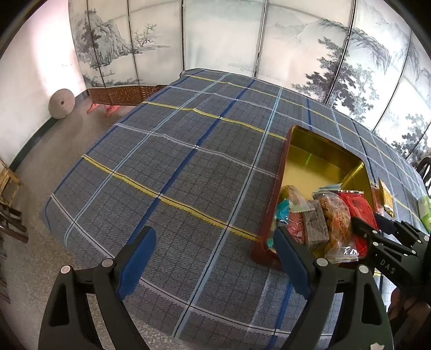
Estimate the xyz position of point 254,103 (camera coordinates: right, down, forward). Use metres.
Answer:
(0.105, -0.212, 0.395)

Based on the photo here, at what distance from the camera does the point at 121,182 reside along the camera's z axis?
23.1 centimetres

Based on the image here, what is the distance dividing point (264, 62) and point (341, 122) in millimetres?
674

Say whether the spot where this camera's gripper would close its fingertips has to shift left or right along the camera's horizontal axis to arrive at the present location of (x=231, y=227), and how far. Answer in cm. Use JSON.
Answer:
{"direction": "right", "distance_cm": 2.1}

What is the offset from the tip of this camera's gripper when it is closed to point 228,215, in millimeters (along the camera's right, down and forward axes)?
(18, 8, 81)

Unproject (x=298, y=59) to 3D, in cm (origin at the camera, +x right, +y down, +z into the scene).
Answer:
(48.5, -72.4, 67.3)

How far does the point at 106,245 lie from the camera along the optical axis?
17.3 centimetres

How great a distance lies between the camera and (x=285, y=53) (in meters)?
0.687

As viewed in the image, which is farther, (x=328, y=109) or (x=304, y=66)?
(x=304, y=66)

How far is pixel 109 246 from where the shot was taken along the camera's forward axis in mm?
173

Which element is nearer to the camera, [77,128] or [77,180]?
[77,180]

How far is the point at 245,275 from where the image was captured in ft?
0.551

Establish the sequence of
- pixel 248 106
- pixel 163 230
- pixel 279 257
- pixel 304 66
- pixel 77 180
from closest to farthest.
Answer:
1. pixel 279 257
2. pixel 163 230
3. pixel 77 180
4. pixel 248 106
5. pixel 304 66

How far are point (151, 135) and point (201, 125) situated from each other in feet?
0.337

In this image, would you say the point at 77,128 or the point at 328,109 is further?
the point at 77,128

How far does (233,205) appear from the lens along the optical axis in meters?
0.221

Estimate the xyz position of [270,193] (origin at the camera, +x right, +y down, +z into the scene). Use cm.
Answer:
(8.1, 1.6, 23.4)

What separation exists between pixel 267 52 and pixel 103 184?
105.5 cm

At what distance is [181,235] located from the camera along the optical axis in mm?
193

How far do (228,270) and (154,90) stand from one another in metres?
1.465

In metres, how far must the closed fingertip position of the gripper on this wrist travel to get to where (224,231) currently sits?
0.074

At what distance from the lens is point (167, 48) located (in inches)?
33.17

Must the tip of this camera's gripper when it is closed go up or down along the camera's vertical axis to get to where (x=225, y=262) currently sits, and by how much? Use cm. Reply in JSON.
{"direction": "down", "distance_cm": 5.7}

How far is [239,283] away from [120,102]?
188.0 centimetres

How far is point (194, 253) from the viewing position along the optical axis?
0.181 metres

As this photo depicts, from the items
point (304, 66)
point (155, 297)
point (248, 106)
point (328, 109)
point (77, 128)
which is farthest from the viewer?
point (77, 128)

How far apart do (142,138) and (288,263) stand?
0.310m
